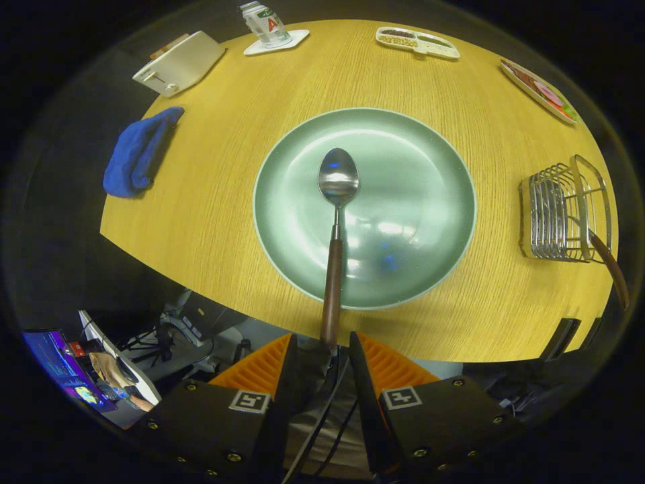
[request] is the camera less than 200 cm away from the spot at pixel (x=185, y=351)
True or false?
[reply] True
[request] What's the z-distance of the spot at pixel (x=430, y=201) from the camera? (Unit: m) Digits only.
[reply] 0.20
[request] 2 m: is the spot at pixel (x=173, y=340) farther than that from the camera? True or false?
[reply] False
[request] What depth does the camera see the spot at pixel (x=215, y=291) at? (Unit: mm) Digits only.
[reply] 250
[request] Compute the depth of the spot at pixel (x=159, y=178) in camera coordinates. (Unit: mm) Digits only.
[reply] 293
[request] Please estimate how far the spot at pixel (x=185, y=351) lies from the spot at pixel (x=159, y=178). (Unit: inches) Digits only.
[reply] 49
